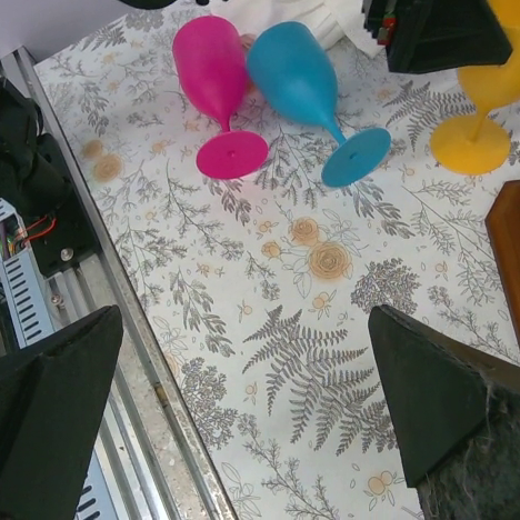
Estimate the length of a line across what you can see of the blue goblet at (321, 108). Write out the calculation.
Actual size ≈ 18.1 cm
Edges: (267, 30), (367, 174)
Apparent size = √((367 − 267)² + (174 − 30)²) = 175 px
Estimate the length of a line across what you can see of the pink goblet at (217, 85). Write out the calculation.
Actual size ≈ 18.2 cm
Edges: (202, 16), (237, 177)
Apparent size = √((237 − 202)² + (177 − 16)²) = 165 px
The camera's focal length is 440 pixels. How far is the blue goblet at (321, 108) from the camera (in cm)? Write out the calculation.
Depth = focal length × actual size / apparent size = 440 × 18.1 / 175 = 45.5 cm
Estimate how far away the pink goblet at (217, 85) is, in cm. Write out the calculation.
Depth = focal length × actual size / apparent size = 440 × 18.2 / 165 = 48.5 cm
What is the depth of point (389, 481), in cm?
33.3
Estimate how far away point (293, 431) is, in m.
0.362
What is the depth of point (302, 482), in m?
0.345
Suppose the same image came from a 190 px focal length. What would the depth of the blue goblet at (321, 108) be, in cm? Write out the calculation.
Depth = focal length × actual size / apparent size = 190 × 18.1 / 175 = 19.7 cm
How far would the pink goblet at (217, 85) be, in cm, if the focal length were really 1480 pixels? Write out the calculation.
Depth = focal length × actual size / apparent size = 1480 × 18.2 / 165 = 163.2 cm
